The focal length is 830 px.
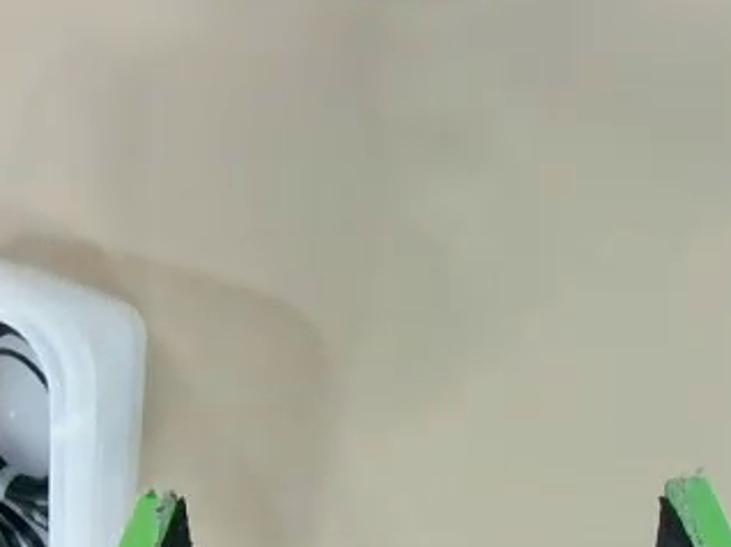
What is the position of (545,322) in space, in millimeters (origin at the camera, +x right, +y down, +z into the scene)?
(91, 25, 414)

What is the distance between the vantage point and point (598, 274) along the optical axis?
40.3cm

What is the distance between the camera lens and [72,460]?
0.37 metres

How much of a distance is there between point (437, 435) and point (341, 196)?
13.6cm

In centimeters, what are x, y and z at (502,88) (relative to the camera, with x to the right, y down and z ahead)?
(6.6, -9.1, 40.0)

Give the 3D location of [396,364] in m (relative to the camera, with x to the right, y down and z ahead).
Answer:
(0.016, 0.048, 0.437)

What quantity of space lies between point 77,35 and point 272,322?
0.20 metres

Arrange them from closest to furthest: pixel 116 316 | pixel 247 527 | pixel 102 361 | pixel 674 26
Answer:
pixel 674 26 < pixel 102 361 < pixel 116 316 < pixel 247 527

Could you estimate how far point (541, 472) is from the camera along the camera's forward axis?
1.401 ft

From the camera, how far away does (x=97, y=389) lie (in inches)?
15.75

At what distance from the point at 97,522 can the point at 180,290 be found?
0.446 feet

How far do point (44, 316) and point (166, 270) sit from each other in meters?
0.11

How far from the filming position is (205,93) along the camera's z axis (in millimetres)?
439

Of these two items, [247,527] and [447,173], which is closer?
[447,173]

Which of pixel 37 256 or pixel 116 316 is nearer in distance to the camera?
pixel 116 316

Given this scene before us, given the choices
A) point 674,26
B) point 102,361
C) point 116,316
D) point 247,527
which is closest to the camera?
point 674,26

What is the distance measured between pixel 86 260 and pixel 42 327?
12.0cm

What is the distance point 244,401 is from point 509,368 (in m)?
0.15

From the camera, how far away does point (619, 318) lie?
404 millimetres

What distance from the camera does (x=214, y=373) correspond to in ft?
1.53

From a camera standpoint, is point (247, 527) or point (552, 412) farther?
point (247, 527)

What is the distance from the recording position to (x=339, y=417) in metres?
0.45

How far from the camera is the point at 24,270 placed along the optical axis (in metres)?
0.48
